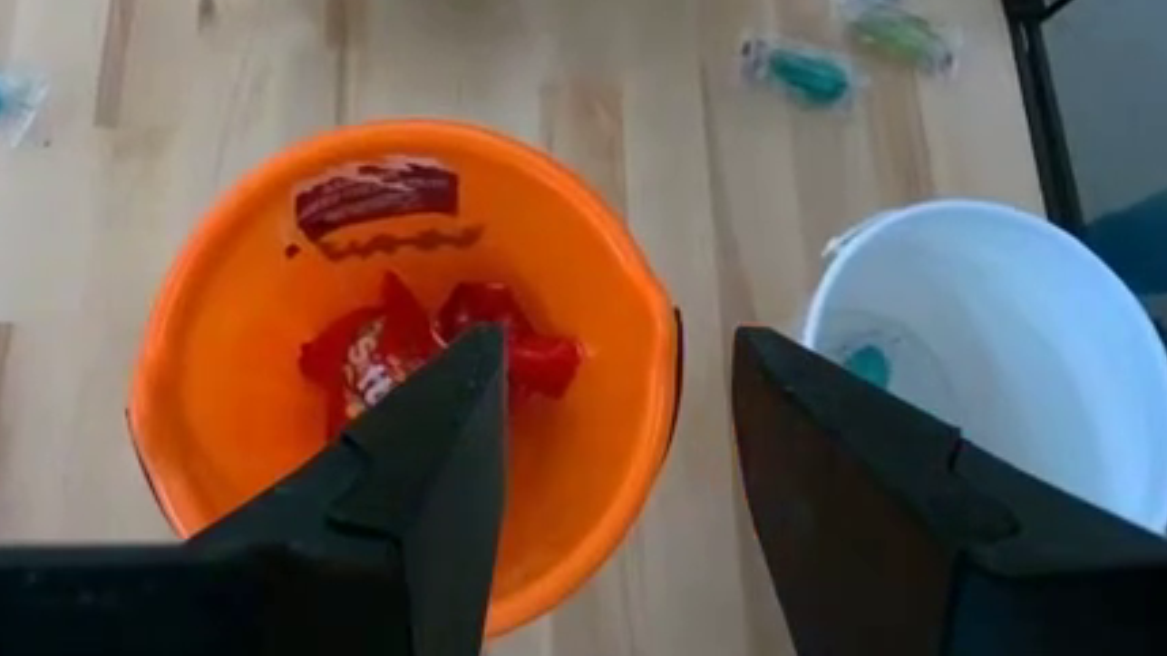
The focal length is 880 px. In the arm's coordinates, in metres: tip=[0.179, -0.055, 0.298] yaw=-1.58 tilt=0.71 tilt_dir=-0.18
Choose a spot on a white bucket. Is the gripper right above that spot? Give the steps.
White bucket: pixel (975, 311)
Going straight down, the gripper lands at: (474, 482)
Offset right in the image ≈ 0.219 m
Offset up in the image ≈ 0.071 m
Image right, in the arm's axes = (cos(yaw), sin(yaw)) = (cos(-1.58), sin(-1.58)) = (-0.009, -1.000)
Image up, in the arm's axes = (-sin(yaw), cos(yaw)) = (1.000, -0.009)
Move = offset right * image right + offset up * image up = 0.219 * (-0.009, -1.000) + 0.071 * (1.000, -0.009) = (0.069, -0.220) m
New position = tip + move = (0.179, -0.055) + (0.069, -0.220) = (0.248, -0.275) m
Length of the move = sqrt(0.069^2 + (-0.220)^2) = 0.231 m
Lined up (within 0.02 m)? 0.231 >= 0.02, so no
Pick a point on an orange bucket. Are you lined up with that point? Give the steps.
Orange bucket: pixel (423, 200)
Going straight down, the gripper lands at: (474, 482)
Offset right in the image ≈ -0.028 m
Offset up in the image ≈ 0.098 m
Image right, in the arm's axes = (cos(yaw), sin(yaw)) = (cos(-1.58), sin(-1.58)) = (-0.009, -1.000)
Image up, in the arm's axes = (-sin(yaw), cos(yaw)) = (1.000, -0.009)
Move = offset right * image right + offset up * image up = -0.028 * (-0.009, -1.000) + 0.098 * (1.000, -0.009) = (0.098, 0.027) m
New position = tip + move = (0.179, -0.055) + (0.098, 0.027) = (0.277, -0.028) m
Length of the move = sqrt(0.098^2 + 0.027^2) = 0.102 m
Lined up (within 0.02 m)? 0.102 >= 0.02, so no
